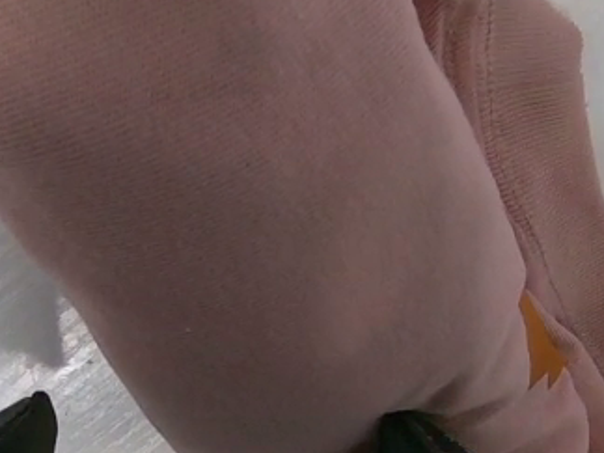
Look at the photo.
Along where the gripper points, the separation between its tips and the cloth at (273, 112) is 12 mm.
To bring the tool in line with the cloth, nudge it right.
